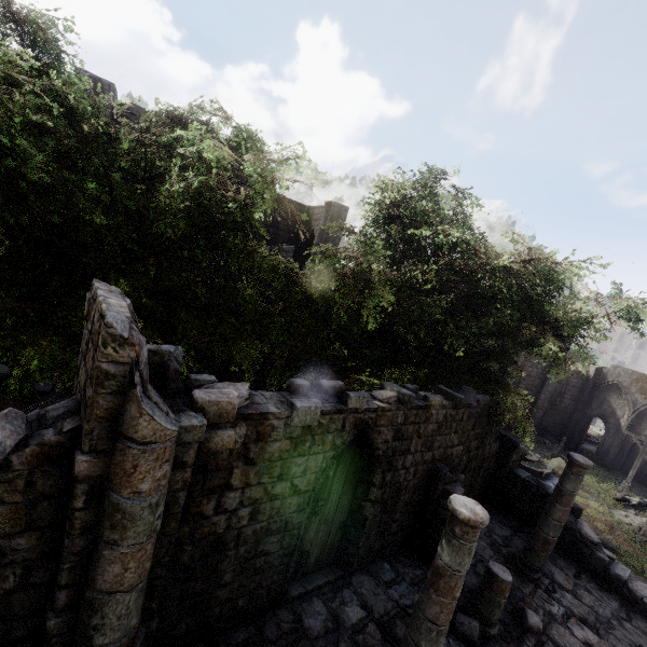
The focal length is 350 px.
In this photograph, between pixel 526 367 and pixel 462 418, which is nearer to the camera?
pixel 462 418

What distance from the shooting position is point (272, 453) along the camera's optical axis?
579cm

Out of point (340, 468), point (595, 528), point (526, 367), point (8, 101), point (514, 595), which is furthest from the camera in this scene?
point (526, 367)

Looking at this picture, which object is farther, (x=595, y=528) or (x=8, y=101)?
(x=595, y=528)

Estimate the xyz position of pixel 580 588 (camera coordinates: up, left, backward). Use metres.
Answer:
(-8.21, -7.98, -10.82)

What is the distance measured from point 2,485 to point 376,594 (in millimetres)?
8155

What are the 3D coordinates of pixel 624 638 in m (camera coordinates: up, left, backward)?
(-8.47, -8.10, -9.38)

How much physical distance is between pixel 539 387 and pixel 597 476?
1000 centimetres

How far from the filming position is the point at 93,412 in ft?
11.6

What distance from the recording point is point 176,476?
4422mm

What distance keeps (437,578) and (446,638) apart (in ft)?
12.3

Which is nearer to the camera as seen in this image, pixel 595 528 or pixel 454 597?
pixel 454 597

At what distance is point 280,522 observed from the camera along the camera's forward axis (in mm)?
6486

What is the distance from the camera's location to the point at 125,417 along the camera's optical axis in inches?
144

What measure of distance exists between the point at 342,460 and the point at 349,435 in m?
0.96

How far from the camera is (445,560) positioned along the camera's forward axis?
5.51 metres

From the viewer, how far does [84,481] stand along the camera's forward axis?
145 inches

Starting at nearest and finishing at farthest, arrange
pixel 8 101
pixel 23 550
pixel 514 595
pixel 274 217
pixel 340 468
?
pixel 23 550 < pixel 8 101 < pixel 340 468 < pixel 514 595 < pixel 274 217

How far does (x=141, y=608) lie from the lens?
4.67 m

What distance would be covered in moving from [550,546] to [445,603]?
7093mm

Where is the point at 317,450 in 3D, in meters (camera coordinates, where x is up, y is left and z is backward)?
(-2.39, 0.11, -6.51)

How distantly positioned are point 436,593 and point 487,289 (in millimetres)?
6547

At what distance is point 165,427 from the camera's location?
12.4ft
